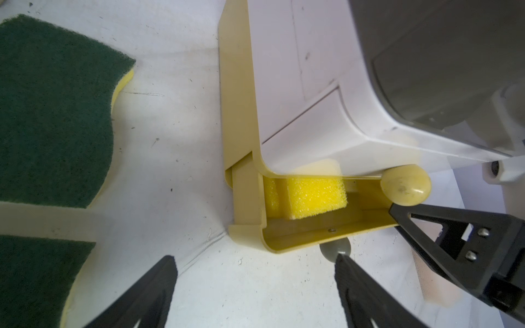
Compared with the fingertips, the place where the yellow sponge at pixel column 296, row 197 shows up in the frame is higher.
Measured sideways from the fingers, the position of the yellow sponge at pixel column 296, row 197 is 3.0 centimeters to the right.
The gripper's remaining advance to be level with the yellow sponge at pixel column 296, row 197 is 5.7 centimeters.
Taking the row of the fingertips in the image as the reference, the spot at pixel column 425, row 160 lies above it.
